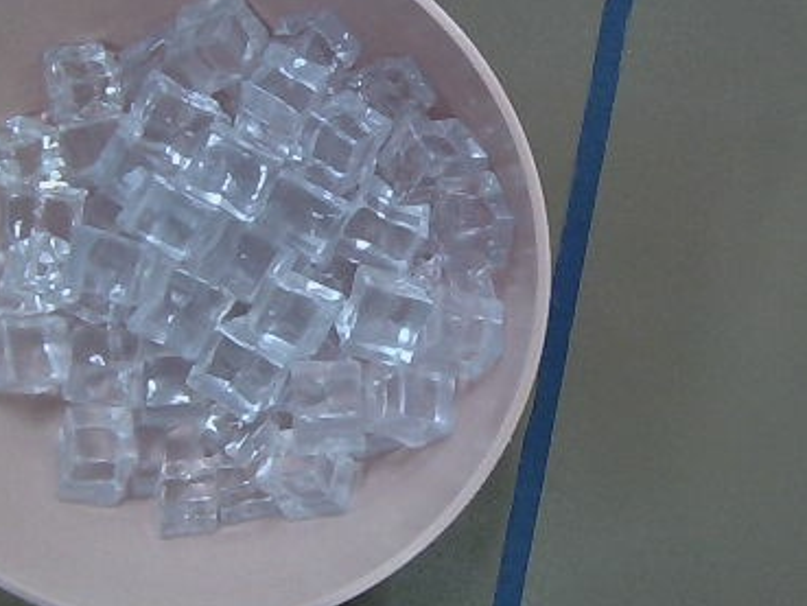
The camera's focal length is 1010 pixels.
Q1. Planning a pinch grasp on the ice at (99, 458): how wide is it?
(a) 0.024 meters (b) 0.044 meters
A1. a

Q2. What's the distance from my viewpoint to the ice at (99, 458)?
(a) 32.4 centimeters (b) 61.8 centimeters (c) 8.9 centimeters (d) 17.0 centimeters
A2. a

